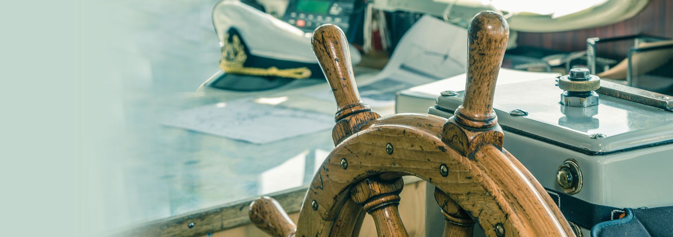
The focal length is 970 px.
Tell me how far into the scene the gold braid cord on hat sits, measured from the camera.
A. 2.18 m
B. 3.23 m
A
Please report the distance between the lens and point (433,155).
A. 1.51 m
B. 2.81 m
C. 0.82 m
C
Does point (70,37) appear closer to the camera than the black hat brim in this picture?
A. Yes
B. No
A
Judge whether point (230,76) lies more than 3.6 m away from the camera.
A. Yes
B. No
B
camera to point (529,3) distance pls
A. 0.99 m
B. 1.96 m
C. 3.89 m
B
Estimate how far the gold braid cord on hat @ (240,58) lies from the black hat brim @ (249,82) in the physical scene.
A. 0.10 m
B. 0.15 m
A
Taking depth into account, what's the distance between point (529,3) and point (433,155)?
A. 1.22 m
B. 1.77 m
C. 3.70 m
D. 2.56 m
A
